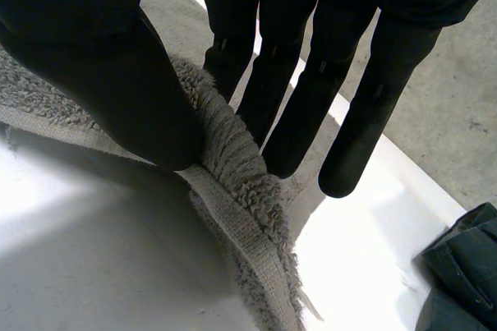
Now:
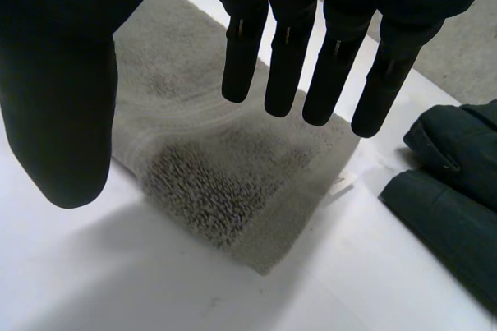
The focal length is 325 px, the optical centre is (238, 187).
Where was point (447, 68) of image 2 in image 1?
[425, 148]
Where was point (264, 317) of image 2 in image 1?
out of view
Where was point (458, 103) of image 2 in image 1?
[434, 183]
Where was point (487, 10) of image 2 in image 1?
[464, 103]
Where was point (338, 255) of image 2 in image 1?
out of view
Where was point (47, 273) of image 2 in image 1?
out of view
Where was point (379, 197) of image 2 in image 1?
out of view
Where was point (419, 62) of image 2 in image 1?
[400, 139]
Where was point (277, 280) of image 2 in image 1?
out of view
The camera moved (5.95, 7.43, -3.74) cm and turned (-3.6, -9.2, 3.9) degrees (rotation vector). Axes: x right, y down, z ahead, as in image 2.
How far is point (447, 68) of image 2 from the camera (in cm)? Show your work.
Match in image 1: (425, 148)
Lens distortion: small
Without the rotation = (425, 148) rotated by (3.6, 9.2, -3.9) degrees = (501, 105)
Disparity in x = 501 - 447 = 54 px
Pixels from centre = 501 - 238 = 263 px
Depth = (focal length * move right - pixels from centre * move ahead) / disparity = (325 * 5.95 - 263 * (-3.74)) / 54 = (1933.75 - (-983.62)) / 54 = 2917.37 / 54 = 54.0 cm
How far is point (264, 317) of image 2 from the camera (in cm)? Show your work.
Match in image 1: out of view, so can't triangulate
Depth: about 14.7 cm
